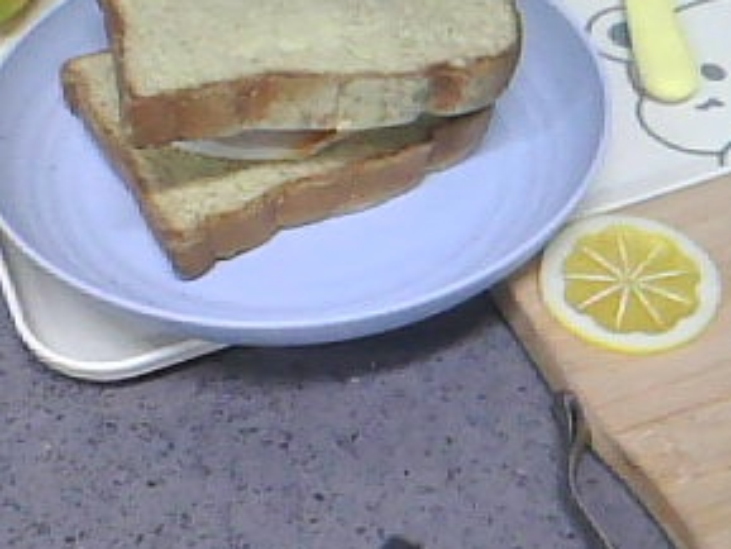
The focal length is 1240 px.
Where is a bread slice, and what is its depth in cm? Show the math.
Pixel: (302, 29)
Edge pixels: (112, 48), (520, 18)
Size in the image = sqrt((520 - 112)**2 + (48 - 18)**2) = 409 px
Real size ~ 13.9 cm
Distance = focal length * real size / size in the image = 1240 * 13.9 / 409 = 42.1 cm
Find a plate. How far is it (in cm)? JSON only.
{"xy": [375, 269], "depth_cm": 42.6}
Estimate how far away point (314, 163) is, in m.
0.425
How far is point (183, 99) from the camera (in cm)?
38.8
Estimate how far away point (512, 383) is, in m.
0.411
